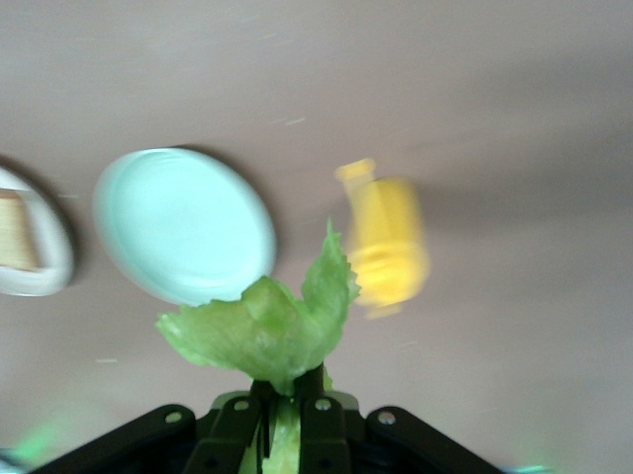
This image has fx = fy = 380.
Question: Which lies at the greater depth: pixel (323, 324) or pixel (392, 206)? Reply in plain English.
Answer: Farther: pixel (392, 206)

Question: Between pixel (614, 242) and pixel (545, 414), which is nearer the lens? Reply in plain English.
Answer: Closer: pixel (614, 242)

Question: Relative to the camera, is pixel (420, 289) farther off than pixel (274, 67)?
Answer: Yes.

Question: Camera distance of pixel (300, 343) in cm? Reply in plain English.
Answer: I'd say 15.1 cm.

